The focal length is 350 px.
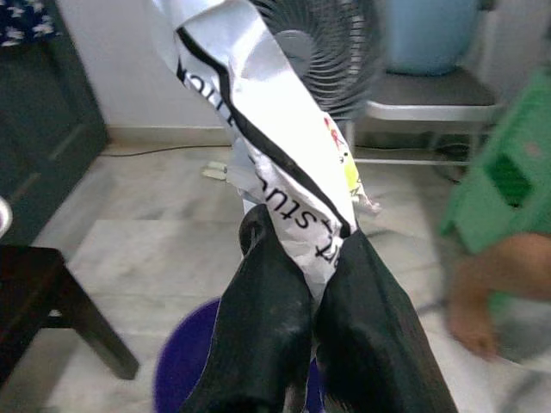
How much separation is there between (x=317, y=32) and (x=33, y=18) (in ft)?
3.034

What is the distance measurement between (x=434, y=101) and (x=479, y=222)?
33.4cm

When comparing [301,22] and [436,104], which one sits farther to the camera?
[436,104]

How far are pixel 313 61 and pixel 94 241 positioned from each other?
0.929m

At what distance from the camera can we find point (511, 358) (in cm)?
82.4

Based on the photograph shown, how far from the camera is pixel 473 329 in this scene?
0.820 m

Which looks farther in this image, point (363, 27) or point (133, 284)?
point (133, 284)

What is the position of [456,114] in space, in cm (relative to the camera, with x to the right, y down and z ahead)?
(47.0, -23.5, 90.6)

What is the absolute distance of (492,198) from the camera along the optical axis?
0.852 meters

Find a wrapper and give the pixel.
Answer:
(268, 137)

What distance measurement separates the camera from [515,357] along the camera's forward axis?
82.3 cm

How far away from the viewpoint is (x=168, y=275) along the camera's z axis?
98.6 cm

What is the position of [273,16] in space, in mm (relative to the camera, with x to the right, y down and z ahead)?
(-2, -228, 426)

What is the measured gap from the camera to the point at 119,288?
96.1 cm

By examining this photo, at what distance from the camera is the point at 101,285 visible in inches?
38.14

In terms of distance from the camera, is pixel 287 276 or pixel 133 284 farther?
pixel 133 284

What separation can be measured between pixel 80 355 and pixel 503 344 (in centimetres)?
101.3

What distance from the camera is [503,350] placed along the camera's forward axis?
2.729ft
